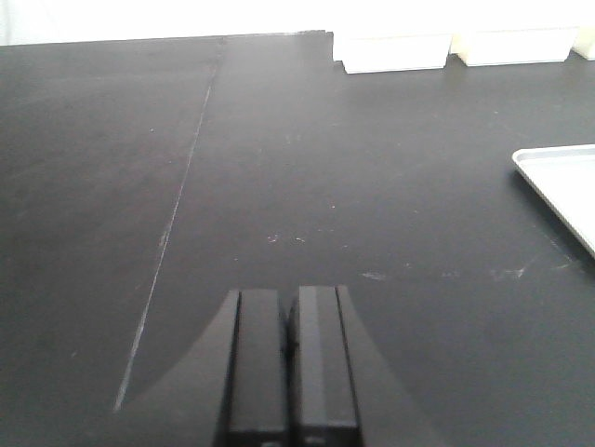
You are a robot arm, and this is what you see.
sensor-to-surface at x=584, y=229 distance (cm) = 32.7
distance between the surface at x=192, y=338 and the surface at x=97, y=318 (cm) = 6.5
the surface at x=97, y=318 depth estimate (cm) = 28.9
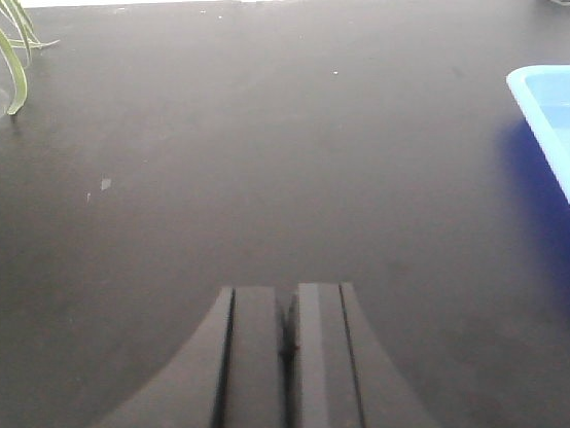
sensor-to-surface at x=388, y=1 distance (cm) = 71.3
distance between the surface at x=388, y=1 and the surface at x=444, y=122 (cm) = 35.7
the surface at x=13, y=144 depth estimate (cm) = 44.9
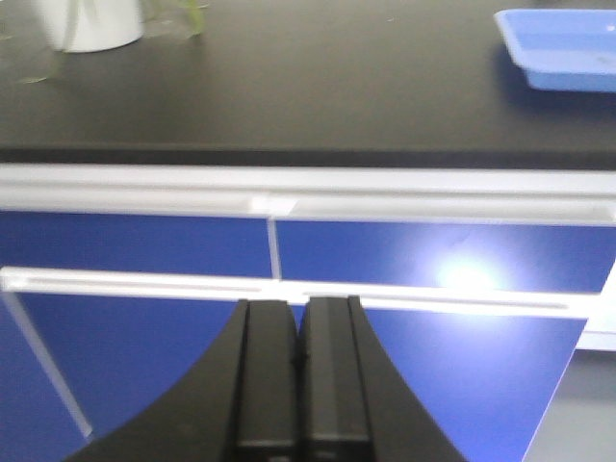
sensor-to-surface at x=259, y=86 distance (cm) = 60.2
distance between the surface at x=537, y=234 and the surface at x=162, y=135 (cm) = 42.8
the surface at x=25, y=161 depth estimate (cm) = 51.7
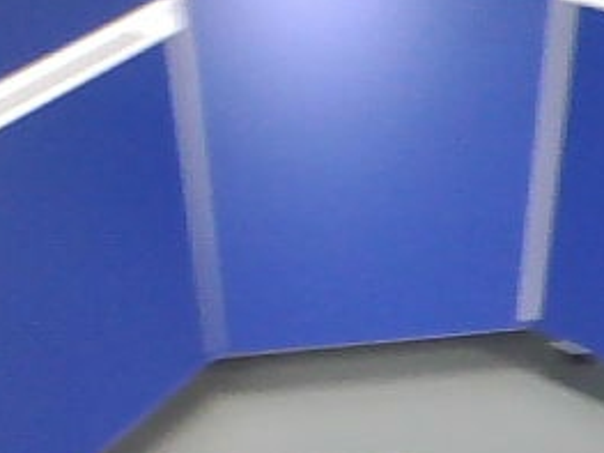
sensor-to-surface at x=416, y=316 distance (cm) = 134.3
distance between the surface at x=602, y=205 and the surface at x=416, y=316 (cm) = 25.6
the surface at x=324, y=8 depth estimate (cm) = 108.1
